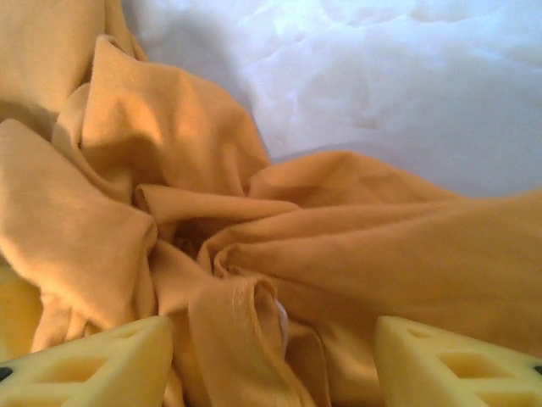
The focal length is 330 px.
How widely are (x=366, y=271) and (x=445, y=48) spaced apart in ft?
0.28

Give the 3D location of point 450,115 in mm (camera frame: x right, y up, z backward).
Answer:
(65, 33, -119)

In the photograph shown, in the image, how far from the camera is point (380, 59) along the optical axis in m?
0.13

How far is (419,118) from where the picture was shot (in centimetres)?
12.4

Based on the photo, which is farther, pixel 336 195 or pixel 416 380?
pixel 336 195

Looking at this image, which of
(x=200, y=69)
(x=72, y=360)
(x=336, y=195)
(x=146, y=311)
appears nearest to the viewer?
(x=72, y=360)

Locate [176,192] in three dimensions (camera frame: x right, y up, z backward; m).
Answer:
(-0.036, 0.005, -0.125)

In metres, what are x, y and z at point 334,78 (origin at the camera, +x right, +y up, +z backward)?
(0.026, 0.053, -0.138)

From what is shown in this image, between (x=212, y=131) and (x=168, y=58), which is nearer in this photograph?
(x=212, y=131)

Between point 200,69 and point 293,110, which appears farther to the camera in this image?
point 200,69

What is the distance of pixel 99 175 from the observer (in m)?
0.12

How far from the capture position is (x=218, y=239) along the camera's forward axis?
125mm

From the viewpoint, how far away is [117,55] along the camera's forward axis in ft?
0.40

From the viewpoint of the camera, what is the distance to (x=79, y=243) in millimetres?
102

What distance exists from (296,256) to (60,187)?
0.08m

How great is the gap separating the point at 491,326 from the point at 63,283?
0.429 ft

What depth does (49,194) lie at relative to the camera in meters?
0.11

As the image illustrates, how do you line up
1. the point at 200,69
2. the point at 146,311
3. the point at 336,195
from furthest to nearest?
the point at 200,69 → the point at 336,195 → the point at 146,311

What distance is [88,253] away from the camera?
10.2 centimetres

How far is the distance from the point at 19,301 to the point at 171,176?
6.5cm

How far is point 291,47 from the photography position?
146 millimetres

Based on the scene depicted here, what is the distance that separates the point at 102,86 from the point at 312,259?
9.7cm
